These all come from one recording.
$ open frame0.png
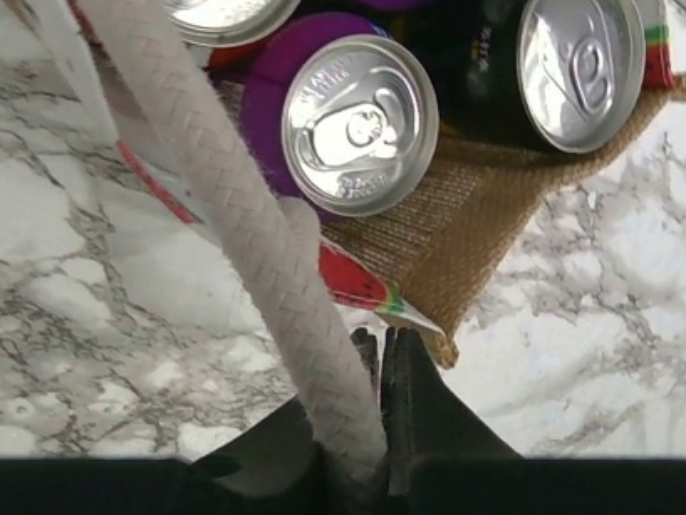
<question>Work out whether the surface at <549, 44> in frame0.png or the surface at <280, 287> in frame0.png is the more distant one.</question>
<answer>The surface at <549, 44> in frame0.png</answer>
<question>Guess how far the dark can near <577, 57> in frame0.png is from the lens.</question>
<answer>18.7cm</answer>
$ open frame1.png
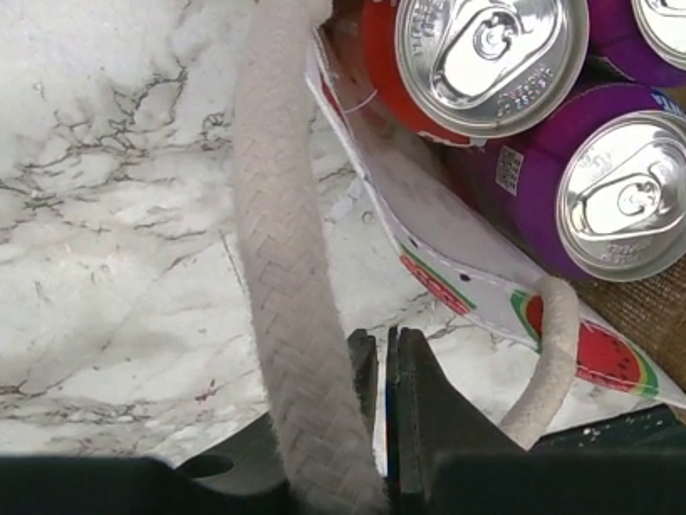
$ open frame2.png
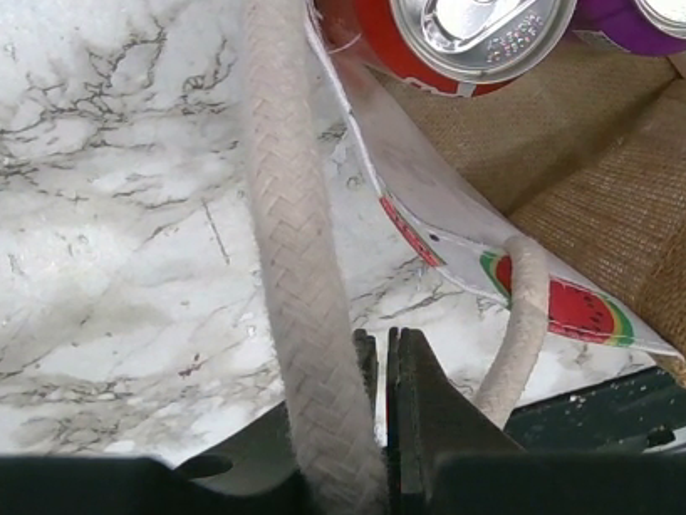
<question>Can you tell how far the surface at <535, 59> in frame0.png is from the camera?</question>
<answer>18.2cm</answer>
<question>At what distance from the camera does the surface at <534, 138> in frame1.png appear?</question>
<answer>19.4cm</answer>
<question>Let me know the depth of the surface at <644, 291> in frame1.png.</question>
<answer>21.0cm</answer>
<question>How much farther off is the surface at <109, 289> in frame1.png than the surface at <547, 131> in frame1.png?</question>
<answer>11.3cm</answer>
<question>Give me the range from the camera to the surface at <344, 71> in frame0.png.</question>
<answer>17.8cm</answer>
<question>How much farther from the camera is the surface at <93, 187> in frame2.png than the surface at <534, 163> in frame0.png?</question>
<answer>8.6cm</answer>
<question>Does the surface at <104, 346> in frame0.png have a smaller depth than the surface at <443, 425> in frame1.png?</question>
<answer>No</answer>
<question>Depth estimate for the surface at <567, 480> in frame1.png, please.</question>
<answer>3.3cm</answer>
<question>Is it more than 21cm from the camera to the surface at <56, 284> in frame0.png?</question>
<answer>Yes</answer>
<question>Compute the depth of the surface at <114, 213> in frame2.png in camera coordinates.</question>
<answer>29.0cm</answer>
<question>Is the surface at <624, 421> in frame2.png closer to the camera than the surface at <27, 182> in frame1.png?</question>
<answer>No</answer>
